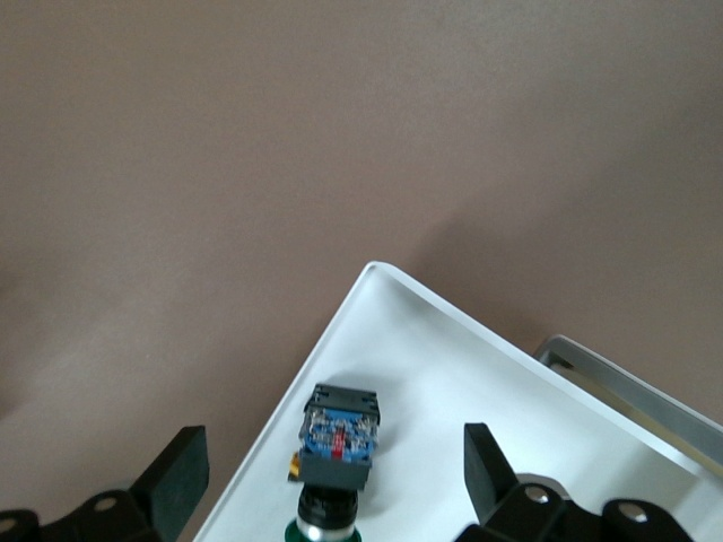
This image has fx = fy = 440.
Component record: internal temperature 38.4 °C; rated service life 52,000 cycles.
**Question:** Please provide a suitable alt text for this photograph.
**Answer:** Two black gripper fingers are positioned around a small component with a blue circuit section, which rests on a white surface with raised edges.

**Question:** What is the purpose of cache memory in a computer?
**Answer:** Cache memory stores frequently used data and instructions close to the processor so that they can be accessed more quickly.

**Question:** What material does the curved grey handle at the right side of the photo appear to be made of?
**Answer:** The curved grey handle appears to be made of metal.

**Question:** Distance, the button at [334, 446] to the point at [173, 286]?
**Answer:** 0.169 metres

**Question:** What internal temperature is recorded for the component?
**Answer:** The recorded internal temperature of the component is 38.4 °C.

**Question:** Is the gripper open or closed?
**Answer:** The gripper is open, with a wide gap between its two black fingers.

